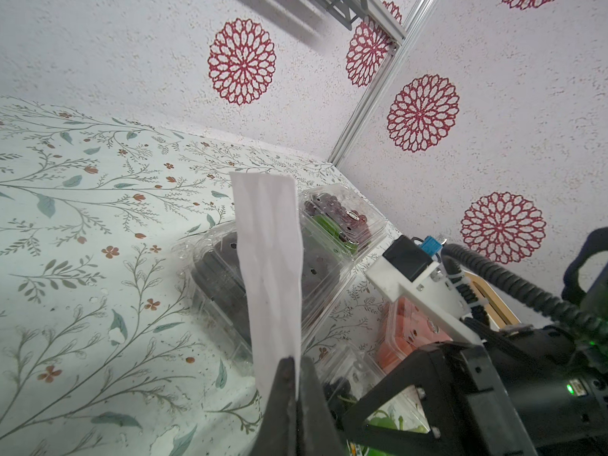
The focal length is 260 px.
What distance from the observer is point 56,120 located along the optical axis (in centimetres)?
37.4

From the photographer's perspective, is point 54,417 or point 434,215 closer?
point 54,417

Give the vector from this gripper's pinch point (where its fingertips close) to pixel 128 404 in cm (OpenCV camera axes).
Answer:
(-13.6, 8.0, 10.3)

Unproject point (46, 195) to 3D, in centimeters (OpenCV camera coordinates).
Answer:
(-29.1, -3.4, 28.5)

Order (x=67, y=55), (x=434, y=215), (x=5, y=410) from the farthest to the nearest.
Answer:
(x=434, y=215) > (x=67, y=55) > (x=5, y=410)

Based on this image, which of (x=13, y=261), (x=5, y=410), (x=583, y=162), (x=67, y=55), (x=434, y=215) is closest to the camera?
(x=5, y=410)

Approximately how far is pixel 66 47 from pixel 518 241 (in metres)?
0.981

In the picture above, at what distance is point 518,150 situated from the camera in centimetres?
61.8

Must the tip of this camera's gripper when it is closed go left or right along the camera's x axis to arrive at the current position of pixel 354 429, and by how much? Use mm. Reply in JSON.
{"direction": "right", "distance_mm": 36}

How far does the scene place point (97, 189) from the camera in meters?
0.323

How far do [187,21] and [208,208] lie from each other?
344 millimetres

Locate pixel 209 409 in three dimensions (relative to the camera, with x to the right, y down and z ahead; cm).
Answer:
(-8.2, 14.8, 22.2)

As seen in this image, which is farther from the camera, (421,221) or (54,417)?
(421,221)

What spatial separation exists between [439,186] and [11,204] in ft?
2.815

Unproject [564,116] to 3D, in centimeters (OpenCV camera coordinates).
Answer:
(57.1, -22.9, 56.2)

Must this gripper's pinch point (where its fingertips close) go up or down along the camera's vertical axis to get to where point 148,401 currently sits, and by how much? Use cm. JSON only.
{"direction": "down", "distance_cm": 8.2}

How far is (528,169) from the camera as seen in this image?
60.7 centimetres

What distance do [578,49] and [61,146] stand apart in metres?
0.968

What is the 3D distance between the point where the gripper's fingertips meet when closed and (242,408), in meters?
0.183

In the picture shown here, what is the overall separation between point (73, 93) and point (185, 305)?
43.9cm

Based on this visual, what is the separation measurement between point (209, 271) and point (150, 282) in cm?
8.9

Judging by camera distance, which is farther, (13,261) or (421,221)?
(421,221)

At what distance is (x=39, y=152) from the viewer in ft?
1.051

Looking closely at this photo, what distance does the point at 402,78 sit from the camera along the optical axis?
0.813 meters

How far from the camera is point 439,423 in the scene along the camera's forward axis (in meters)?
0.148

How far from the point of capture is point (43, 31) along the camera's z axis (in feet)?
1.239

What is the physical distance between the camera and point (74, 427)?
176mm
